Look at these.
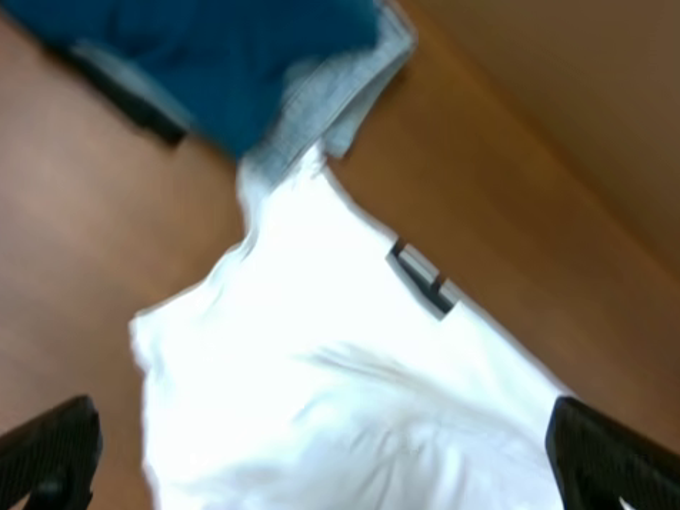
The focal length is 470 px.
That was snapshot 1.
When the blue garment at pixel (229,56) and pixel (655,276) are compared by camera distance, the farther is pixel (655,276).
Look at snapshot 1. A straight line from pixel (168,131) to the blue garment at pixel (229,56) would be 8.2 cm long.
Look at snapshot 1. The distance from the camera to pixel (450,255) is 45.9 cm.
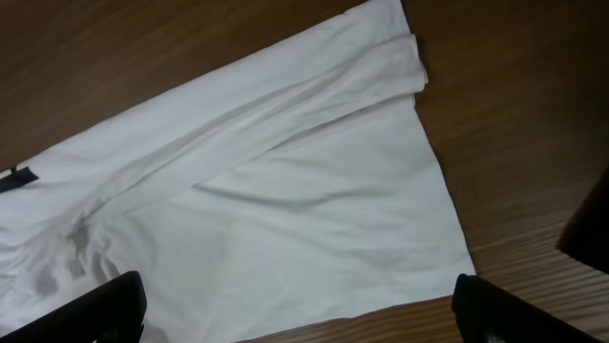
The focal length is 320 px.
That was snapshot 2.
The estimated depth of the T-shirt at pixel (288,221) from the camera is 37.9 cm.
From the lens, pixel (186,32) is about 37.2 cm away.
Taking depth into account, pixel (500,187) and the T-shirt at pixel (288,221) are 23.1 cm apart.
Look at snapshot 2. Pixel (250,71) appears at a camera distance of 36.2 cm.
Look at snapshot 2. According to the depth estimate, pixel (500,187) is 33.1 cm from the camera.
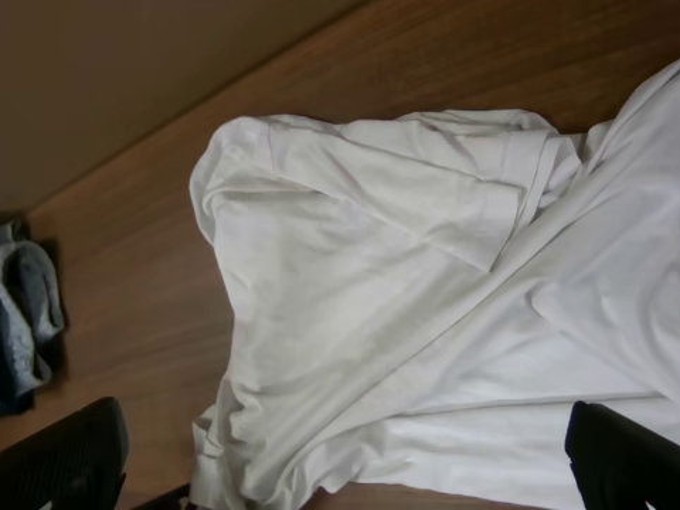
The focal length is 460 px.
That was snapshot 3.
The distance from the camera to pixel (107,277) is 54.8 cm.
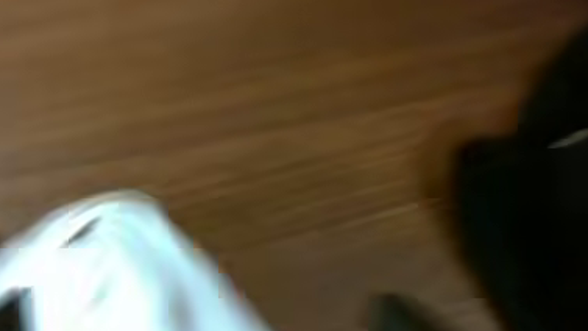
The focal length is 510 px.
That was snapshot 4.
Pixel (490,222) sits 23.1 cm from the camera.
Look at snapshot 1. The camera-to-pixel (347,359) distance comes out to 41.7 cm.
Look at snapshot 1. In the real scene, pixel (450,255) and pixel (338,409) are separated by 18.2 cm, point to point.
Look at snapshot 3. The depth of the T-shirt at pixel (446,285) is 32.1 cm.
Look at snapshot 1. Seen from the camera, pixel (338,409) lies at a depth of 41.1 cm.
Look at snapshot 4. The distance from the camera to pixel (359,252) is 23.2 cm.
